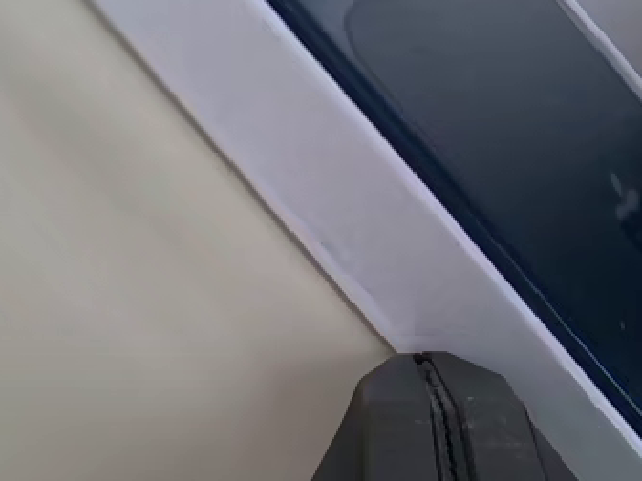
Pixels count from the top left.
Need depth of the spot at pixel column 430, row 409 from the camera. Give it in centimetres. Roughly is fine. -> 7 cm
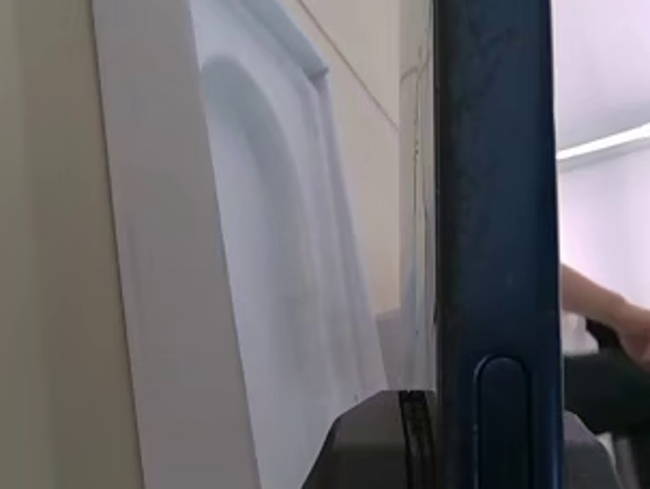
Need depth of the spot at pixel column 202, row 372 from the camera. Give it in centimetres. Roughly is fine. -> 19 cm
